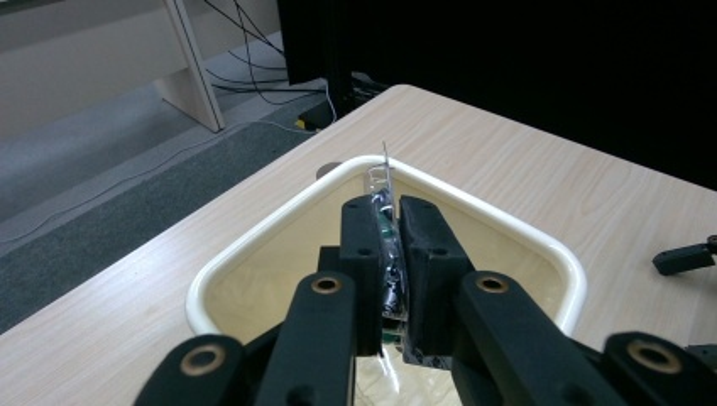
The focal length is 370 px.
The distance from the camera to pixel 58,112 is 1248 mm.
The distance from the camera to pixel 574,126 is 887 mm.
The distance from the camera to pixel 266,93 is 1971 mm.
